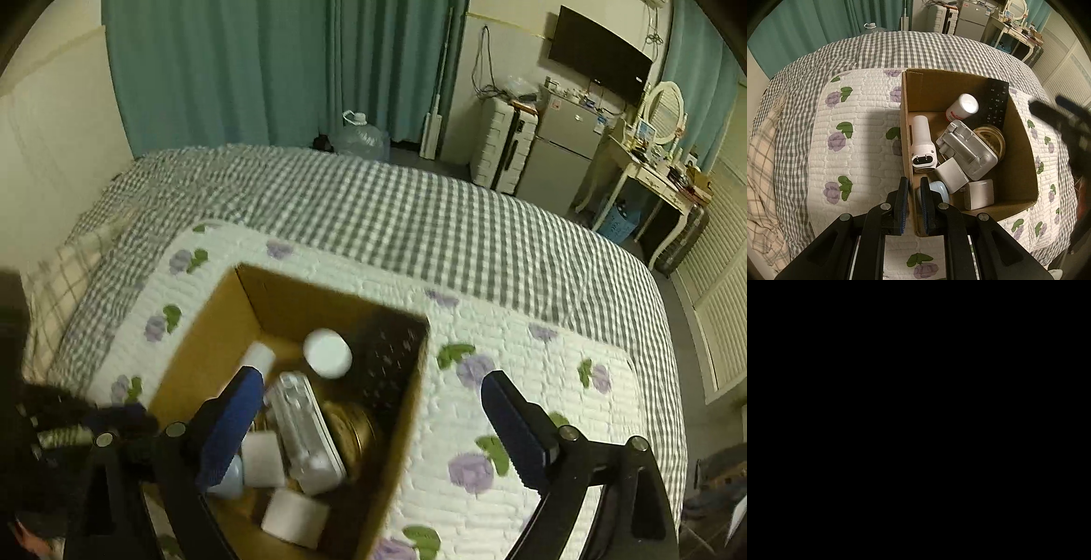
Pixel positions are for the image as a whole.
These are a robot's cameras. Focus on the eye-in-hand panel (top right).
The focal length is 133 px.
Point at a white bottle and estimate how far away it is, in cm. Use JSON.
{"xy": [963, 107], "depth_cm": 18.9}
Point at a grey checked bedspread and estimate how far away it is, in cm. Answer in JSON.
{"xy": [897, 49], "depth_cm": 33.2}
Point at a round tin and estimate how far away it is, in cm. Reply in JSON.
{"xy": [994, 138], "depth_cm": 19.1}
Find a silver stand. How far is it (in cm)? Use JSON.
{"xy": [968, 150], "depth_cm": 19.3}
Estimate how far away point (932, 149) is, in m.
0.199
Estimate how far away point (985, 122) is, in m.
0.207
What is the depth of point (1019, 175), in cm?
16.5
